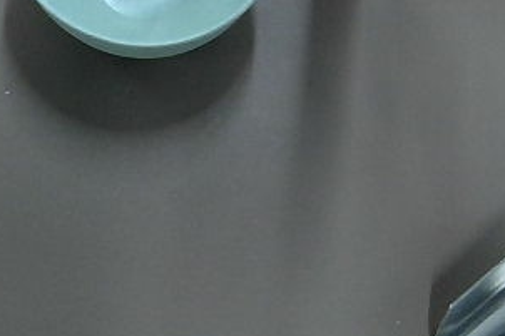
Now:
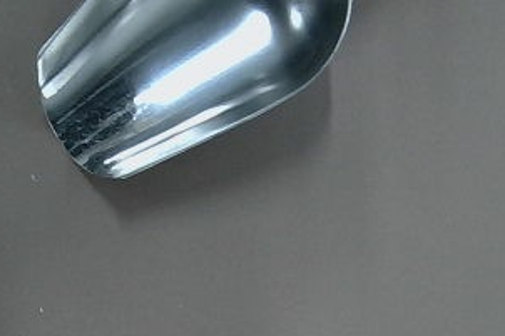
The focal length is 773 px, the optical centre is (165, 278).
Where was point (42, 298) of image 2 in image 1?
out of view
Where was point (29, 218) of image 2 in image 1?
out of view
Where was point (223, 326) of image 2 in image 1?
out of view
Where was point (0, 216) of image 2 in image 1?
out of view
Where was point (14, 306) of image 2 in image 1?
out of view
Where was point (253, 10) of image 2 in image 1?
out of view
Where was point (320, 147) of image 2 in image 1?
out of view
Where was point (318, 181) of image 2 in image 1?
out of view
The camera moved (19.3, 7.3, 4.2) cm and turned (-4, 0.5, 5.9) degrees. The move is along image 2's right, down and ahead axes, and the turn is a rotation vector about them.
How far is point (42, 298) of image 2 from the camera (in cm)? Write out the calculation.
Match in image 1: out of view, so can't triangulate
Depth by eye ≈ 36.2 cm
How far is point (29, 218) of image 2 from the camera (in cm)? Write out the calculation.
Match in image 1: out of view, so can't triangulate
Depth by eye ≈ 36.3 cm
